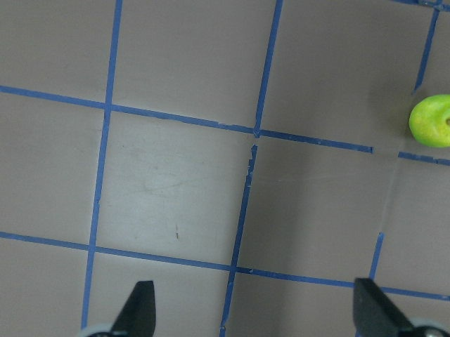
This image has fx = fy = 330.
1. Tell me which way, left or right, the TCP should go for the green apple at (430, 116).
In the photo, the green apple at (430, 116) is found to the right of the gripper.
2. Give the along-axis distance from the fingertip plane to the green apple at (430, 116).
The green apple at (430, 116) lies ahead of the gripper tips, along the gripper axis, by 0.324 metres.
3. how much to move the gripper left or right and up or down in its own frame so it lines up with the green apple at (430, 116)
Aligning the claw with the green apple at (430, 116) in the gripper frame takes 0.279 metres right and 0.099 metres up.
